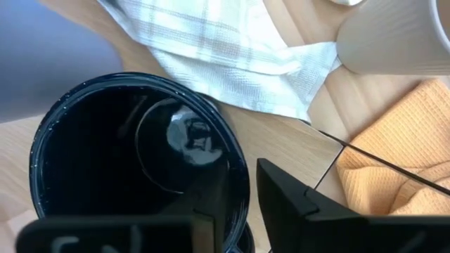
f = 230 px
In my own camera frame, to point at the beige cup at <394, 31> I have to go up.
In the pointing direction, the distance still to close between the jaws and the beige cup at <394, 31> is 46 millimeters.
To be in line with the beige cup at <394, 31>, the fingertips should slide 87 millimeters right.
